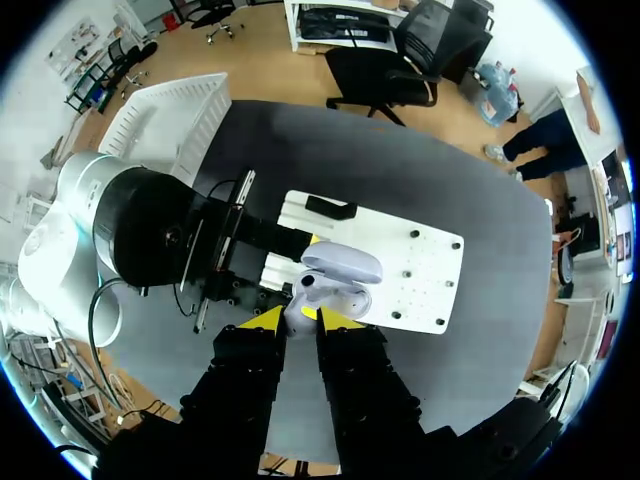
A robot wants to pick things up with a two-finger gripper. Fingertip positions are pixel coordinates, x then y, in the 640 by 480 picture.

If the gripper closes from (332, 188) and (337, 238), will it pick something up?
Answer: Yes

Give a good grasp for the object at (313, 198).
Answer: [[326, 226], [333, 198]]

